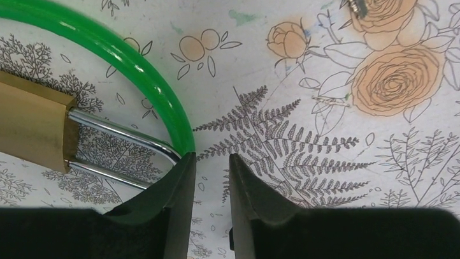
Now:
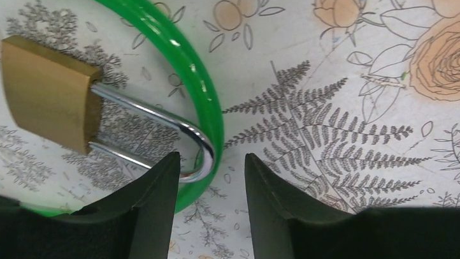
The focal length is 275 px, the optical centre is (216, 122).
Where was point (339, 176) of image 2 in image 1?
[300, 180]
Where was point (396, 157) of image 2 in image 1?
[347, 163]
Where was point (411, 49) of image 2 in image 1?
[351, 75]
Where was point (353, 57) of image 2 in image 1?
[304, 82]
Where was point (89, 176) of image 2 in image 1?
[70, 190]
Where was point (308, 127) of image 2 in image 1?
[270, 140]
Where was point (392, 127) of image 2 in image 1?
[342, 139]
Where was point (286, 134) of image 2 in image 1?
[251, 147]
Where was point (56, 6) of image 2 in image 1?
[30, 40]
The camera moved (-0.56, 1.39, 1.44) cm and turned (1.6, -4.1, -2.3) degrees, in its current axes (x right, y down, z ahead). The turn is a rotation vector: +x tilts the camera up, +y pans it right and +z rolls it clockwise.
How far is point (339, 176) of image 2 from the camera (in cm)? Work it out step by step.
Match in image 1: (300, 180)
Lens distortion: small
With the camera's turn undone = (300, 180) rotated by (-1.6, 4.1, 2.3) degrees = (320, 193)
Shift in x = 320 − 339 = -19 px
Pixels from centre = 320 − 216 = 104 px
Depth = (focal length × move right − pixels from centre × move ahead) ÷ shift = (275 × (-0.56) − 104 × 1.44) ÷ (-19) = (-154 − 149.76) ÷ (-19) = -303.76 ÷ (-19) = 16.0 cm
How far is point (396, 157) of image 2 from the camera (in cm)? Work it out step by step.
Match in image 1: (347, 163)
Lens distortion: small
With the camera's turn undone = (347, 163) rotated by (-1.6, 4.1, 2.3) degrees = (371, 178)
Shift in x = 371 − 396 = -25 px
Pixels from centre = 371 − 216 = 155 px
Depth = (focal length × move right − pixels from centre × move ahead) ÷ shift = (275 × (-0.56) − 155 × 1.44) ÷ (-25) = (-154 − 223.2) ÷ (-25) = -377.2 ÷ (-25) = 15.1 cm
